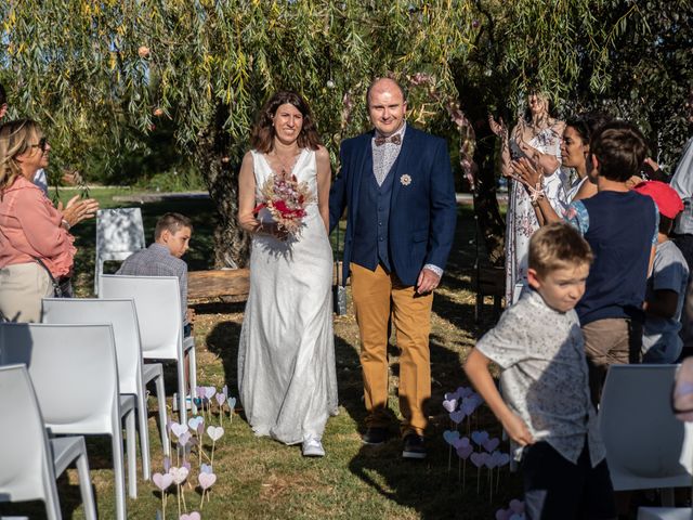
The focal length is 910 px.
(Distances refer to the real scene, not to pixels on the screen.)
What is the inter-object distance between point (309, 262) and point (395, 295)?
25.8 inches

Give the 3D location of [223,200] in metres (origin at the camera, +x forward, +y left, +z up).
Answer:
(12.06, 1.62, 0.78)

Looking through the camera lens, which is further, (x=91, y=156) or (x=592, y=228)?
(x=91, y=156)

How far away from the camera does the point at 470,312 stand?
11.3m

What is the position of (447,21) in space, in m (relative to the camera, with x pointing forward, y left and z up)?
(9.02, -1.00, 2.36)

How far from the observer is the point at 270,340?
6125mm

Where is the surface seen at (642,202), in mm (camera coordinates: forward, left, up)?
(4203, -1362, 266)

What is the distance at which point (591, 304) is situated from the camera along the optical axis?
4.18 meters

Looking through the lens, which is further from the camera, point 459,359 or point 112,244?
point 112,244

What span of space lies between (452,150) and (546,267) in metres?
24.6

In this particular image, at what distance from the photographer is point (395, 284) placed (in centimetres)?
575

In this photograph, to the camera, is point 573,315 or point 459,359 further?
point 459,359

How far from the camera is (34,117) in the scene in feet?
30.3

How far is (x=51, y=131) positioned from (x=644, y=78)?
643cm

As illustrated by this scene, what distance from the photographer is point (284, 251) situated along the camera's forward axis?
6035 millimetres

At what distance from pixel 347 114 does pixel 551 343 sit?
6.74 m

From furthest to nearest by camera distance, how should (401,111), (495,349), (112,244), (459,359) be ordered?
1. (112,244)
2. (459,359)
3. (401,111)
4. (495,349)

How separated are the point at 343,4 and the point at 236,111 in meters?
1.67

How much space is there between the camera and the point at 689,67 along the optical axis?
9969 mm

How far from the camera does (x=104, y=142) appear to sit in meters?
10.6

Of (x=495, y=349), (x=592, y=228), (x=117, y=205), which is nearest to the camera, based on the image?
(x=495, y=349)

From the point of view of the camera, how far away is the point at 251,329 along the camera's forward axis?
6281 millimetres

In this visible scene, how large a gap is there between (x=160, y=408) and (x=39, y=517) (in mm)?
1114
